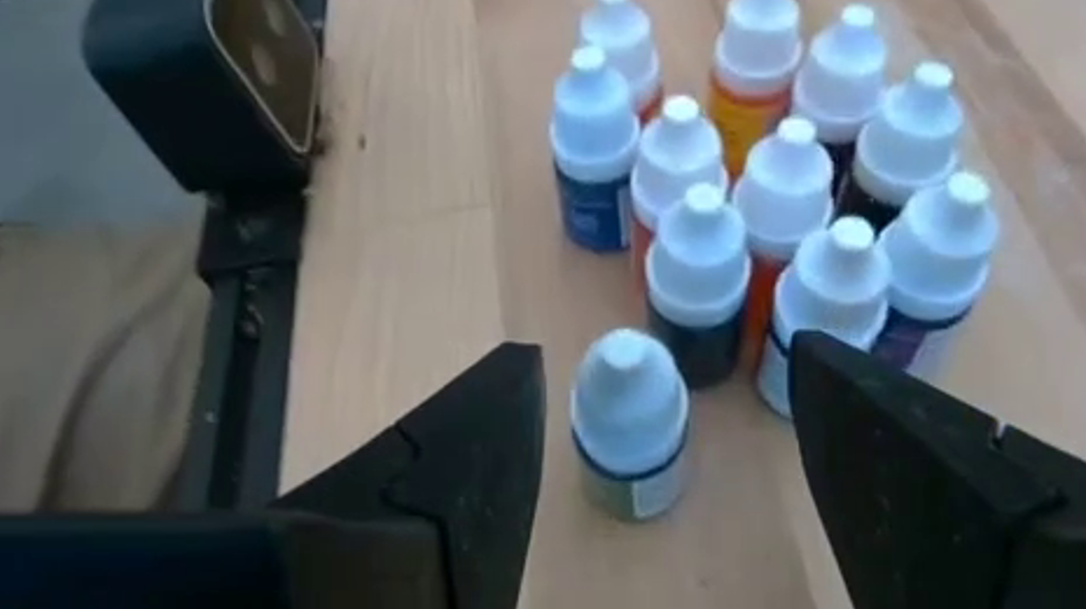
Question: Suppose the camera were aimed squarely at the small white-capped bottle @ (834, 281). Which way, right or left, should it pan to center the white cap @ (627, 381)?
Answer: left

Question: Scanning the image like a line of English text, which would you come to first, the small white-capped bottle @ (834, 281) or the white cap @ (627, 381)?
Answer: the white cap

